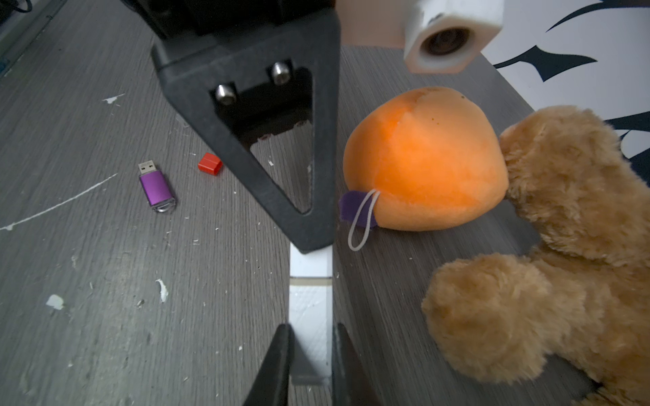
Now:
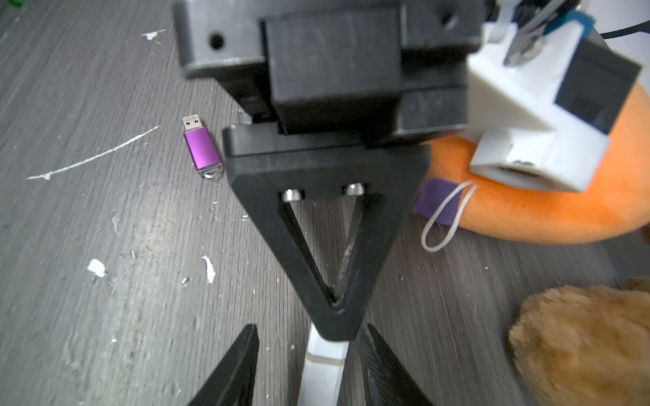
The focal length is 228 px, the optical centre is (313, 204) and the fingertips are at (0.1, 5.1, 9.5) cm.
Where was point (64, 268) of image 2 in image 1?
[23, 306]
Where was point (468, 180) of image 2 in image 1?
[374, 187]
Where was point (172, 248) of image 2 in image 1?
[128, 275]
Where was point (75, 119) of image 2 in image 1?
[38, 175]
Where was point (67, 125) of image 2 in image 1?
[31, 181]
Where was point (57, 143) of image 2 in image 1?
[20, 198]
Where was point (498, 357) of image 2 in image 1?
[423, 331]
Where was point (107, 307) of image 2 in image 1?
[64, 335]
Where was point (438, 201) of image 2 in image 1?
[356, 208]
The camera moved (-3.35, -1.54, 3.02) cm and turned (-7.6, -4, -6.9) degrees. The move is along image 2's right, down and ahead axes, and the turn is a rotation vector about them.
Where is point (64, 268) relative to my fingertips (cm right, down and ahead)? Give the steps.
In image 1: (23, 306)
Lens distortion: small
Without the rotation = (23, 306) rotated by (7.6, 4, 6.9) degrees = (64, 235)
Disparity in y = 235 − 268 = -33 px
Pixels from centre = 235 − 204 = 31 px
Depth = (focal length × move down − pixels from centre × move ahead) ÷ disparity = (228 × (-1.54) − 31 × 3.02) ÷ (-33) = (-351.12 − 93.62) ÷ (-33) = -444.74 ÷ (-33) = 13.5 cm
Right of the camera ≈ -14.8 cm
Down from the camera ≈ 3.5 cm
Offset = (right, down, depth) − fingertips = (-14.8, 3.5, 13.5) − (0.1, 5.1, 9.5) = (-14.9, -1.6, 4.0) cm
Between the fingers? no
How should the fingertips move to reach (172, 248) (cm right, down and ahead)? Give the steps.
In image 1: (128, 275)
Lens distortion: small
Without the rotation = (128, 275) rotated by (7.6, 4, 6.9) degrees = (152, 220)
Disparity in y = 220 − 248 = -28 px
Pixels from centre = 220 − 204 = 16 px
Depth = (focal length × move down − pixels from centre × move ahead) ÷ disparity = (228 × (-1.54) − 16 × 3.02) ÷ (-28) = (-351.12 − 48.32) ÷ (-28) = -399.44 ÷ (-28) = 14.3 cm
Right of the camera ≈ -8.8 cm
Down from the camera ≈ 2.5 cm
Offset = (right, down, depth) − fingertips = (-8.8, 2.5, 14.3) − (0.1, 5.1, 9.5) = (-8.9, -2.6, 4.8) cm
Between the fingers? no
